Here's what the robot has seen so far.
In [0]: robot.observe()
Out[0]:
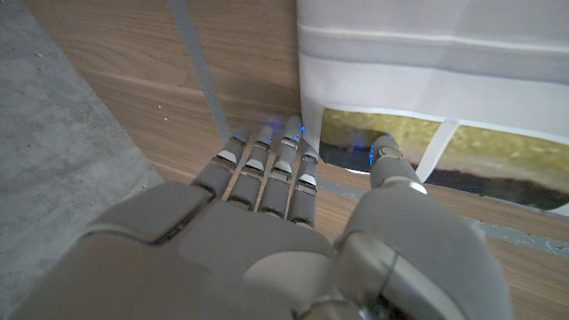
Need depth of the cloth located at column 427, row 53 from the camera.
approximately 10.6 centimetres

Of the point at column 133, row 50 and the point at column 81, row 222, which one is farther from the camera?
the point at column 81, row 222

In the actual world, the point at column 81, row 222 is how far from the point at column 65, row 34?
approximately 24.9 centimetres

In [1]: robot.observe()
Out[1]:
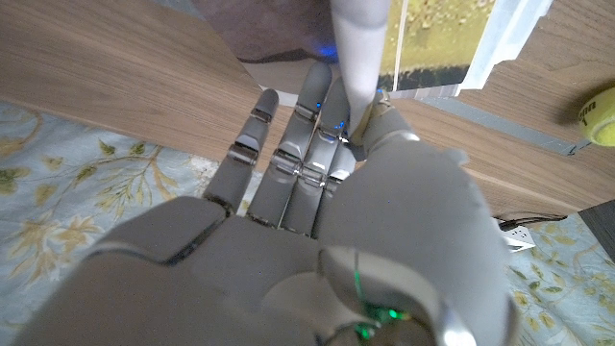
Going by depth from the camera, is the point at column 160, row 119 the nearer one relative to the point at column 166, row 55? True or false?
false

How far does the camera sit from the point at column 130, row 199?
approximately 37.8 centimetres

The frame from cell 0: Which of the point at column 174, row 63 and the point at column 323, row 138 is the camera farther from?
the point at column 174, row 63

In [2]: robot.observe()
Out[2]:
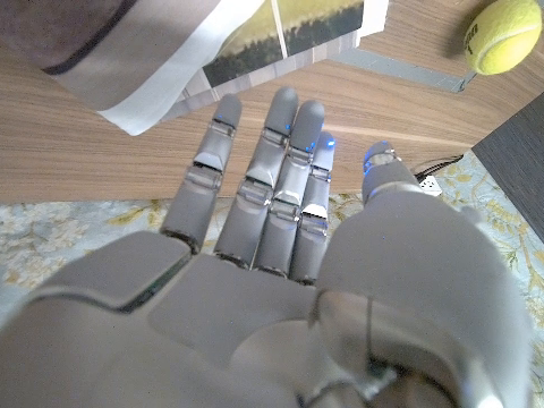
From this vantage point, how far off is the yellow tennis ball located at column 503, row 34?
approximately 24.1 centimetres

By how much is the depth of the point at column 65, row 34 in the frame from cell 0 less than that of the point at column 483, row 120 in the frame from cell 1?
9.1 centimetres

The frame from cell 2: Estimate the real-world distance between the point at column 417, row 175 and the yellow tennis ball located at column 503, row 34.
approximately 32.8 centimetres

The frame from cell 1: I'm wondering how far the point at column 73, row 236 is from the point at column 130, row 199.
approximately 8.3 centimetres

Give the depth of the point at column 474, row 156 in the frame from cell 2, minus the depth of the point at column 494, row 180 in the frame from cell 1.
25.2 centimetres

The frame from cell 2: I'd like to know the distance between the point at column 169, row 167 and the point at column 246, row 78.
approximately 17.3 centimetres

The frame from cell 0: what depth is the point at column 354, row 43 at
approximately 11.3 centimetres

